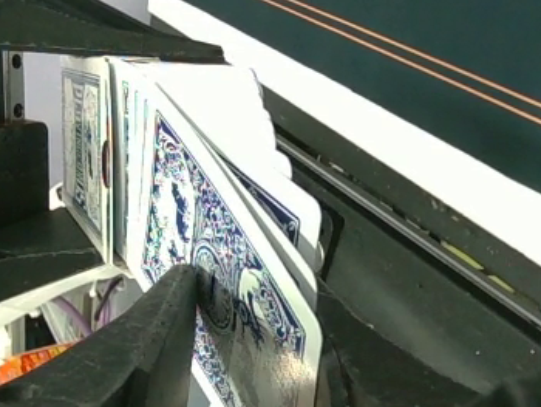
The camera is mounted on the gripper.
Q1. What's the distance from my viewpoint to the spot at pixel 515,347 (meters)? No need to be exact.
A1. 0.33 m, roughly.

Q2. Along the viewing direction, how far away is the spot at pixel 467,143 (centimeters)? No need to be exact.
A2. The camera is 34 cm from the spot at pixel 467,143.

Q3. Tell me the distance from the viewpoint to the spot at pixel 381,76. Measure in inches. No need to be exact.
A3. It's roughly 15 in from the lens.

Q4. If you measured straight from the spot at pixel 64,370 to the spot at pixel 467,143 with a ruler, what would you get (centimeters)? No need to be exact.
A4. Straight line: 30 cm.

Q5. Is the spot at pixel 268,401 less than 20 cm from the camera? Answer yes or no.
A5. yes

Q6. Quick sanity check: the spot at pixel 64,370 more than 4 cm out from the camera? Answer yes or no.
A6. yes

